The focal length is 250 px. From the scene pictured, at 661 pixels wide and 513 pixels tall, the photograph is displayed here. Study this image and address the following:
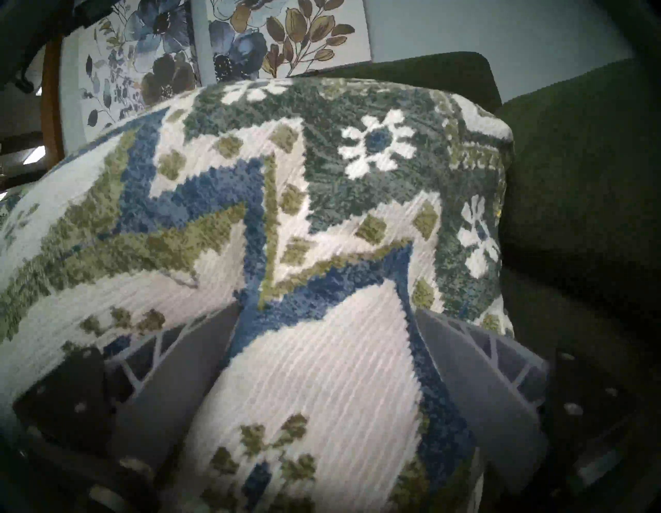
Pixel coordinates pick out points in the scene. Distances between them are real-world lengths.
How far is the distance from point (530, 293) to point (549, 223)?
0.07 m

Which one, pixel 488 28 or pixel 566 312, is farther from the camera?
pixel 488 28

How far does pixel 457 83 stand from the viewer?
0.51 m

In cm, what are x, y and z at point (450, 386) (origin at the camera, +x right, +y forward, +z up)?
(4.3, 8.1, -4.6)

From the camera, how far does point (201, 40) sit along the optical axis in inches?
34.51

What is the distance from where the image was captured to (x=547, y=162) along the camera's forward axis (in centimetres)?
20.6

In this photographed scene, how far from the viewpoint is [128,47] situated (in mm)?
894

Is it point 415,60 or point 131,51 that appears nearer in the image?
point 415,60

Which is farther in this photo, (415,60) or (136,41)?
(136,41)

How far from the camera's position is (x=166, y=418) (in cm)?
6.3

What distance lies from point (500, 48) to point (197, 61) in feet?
3.91

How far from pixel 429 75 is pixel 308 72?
526 mm

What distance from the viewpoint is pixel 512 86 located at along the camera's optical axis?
764 millimetres

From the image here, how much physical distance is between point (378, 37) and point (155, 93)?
974mm

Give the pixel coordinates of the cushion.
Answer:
(287,214)

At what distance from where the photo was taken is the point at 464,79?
510 mm

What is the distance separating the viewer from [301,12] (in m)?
0.78

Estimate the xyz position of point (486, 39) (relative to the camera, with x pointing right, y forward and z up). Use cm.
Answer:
(57.9, 72.0, 77.5)
